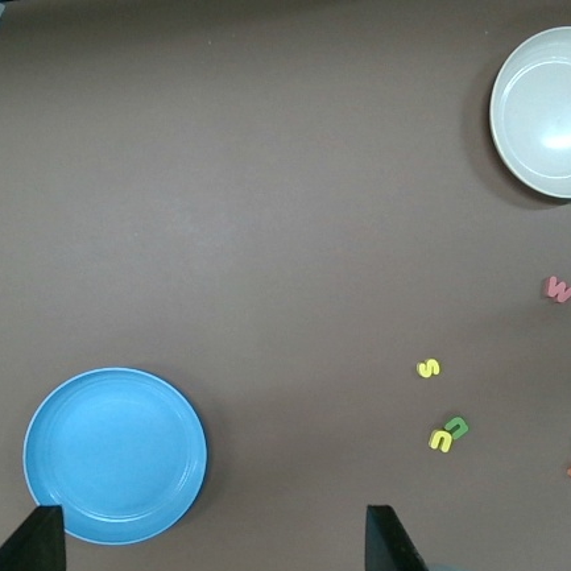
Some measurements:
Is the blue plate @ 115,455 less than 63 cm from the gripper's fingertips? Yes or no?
yes
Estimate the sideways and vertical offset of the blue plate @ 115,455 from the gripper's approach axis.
left 14.2 cm, down 12.5 cm
